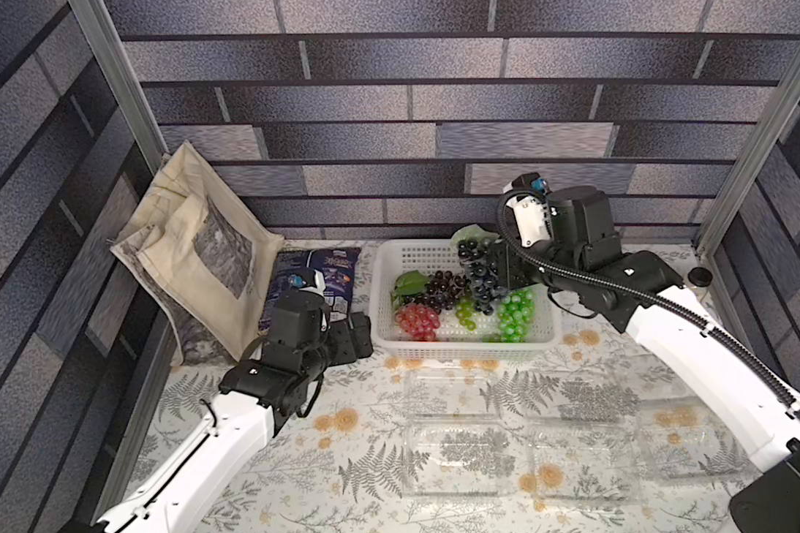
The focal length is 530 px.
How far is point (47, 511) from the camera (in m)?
0.782
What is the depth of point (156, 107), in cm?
100.5
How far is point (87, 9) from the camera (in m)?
0.836
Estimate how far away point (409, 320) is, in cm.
103.0
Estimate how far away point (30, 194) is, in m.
0.738
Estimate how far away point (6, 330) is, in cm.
70.1
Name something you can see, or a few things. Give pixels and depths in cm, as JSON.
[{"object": "beige canvas tote bag", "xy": [204, 260], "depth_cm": 96.0}]
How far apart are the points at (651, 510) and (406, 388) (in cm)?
45.5
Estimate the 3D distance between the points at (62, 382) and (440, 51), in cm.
82.1
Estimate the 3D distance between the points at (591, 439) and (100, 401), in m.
0.854
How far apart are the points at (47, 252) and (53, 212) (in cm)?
6.1
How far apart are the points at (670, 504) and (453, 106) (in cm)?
79.9
